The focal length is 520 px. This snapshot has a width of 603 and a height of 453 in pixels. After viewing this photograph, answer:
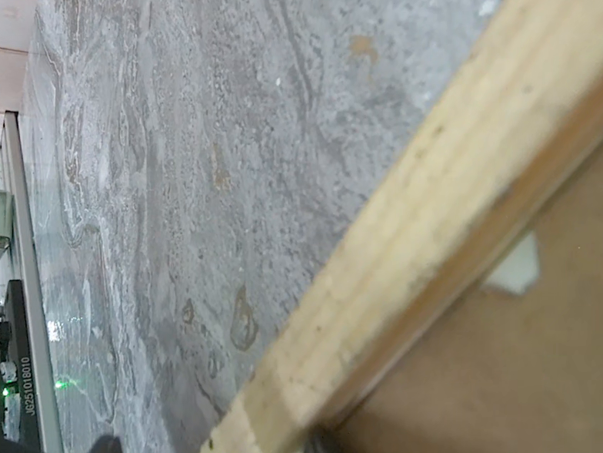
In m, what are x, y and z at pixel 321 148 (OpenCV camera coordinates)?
(0.003, -0.017, 0.119)

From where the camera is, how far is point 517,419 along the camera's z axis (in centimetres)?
7.4

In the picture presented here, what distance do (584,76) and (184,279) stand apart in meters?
0.14

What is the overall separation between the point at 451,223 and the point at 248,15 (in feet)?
0.32

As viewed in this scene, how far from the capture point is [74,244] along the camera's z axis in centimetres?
28.7

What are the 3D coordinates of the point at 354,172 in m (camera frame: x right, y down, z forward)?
(0.010, -0.011, 0.111)

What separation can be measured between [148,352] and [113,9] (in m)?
0.15

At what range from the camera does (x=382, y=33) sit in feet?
0.34

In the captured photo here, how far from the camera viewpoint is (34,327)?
0.36 meters

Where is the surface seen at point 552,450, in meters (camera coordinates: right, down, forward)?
(0.029, 0.025, 0.071)

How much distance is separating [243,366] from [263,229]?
0.04 m

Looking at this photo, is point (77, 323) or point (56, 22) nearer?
point (77, 323)

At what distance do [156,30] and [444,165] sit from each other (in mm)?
160

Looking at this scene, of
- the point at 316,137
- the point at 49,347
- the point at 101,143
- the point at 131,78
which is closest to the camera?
the point at 316,137

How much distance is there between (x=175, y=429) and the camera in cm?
17.9

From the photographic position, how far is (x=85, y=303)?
267 mm

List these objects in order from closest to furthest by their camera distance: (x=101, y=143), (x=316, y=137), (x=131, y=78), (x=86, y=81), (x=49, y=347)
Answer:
(x=316, y=137)
(x=131, y=78)
(x=101, y=143)
(x=86, y=81)
(x=49, y=347)

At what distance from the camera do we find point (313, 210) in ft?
0.40

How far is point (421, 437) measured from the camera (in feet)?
0.28

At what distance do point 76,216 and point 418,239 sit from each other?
0.26 meters

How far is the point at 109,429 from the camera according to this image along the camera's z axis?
232mm

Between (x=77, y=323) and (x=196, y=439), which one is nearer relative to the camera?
(x=196, y=439)

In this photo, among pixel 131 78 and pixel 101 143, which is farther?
pixel 101 143
